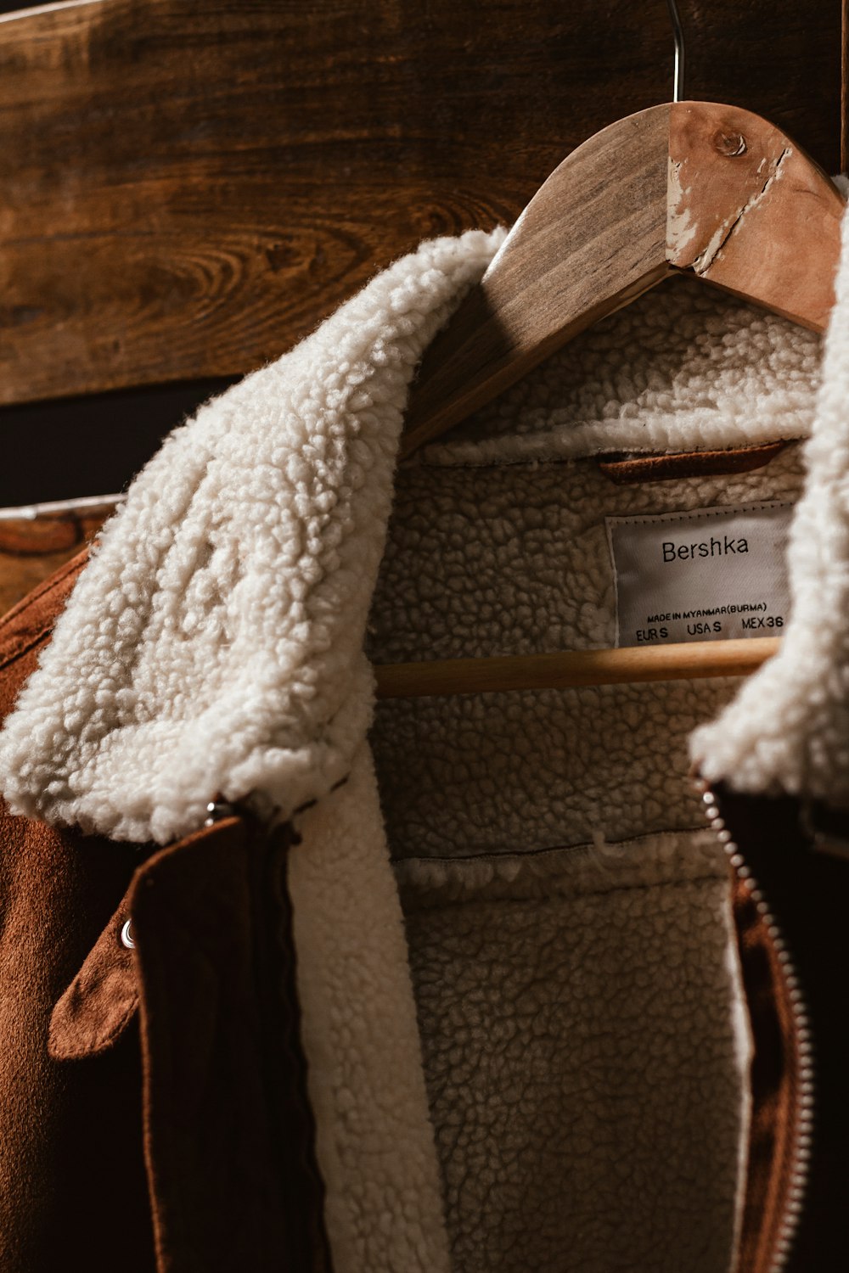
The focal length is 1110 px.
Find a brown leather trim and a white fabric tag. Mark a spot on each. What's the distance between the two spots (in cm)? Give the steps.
Brown leather trim: at (688, 462), depth ~ 37.3 cm
White fabric tag: at (700, 574), depth ~ 37.9 cm
Offset across the image ~ 3.8 cm
Depth offset = 37.9 - 37.3 = 0.6 cm
Total distance = sqrt(offset across the image**2 + depth offset**2) = sqrt(3.8**2 + 0.6**2) = 3.8 cm
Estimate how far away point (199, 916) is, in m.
0.32
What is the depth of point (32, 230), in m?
0.53
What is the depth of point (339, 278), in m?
0.48
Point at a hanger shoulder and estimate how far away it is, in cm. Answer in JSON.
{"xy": [553, 272], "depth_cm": 35.8}
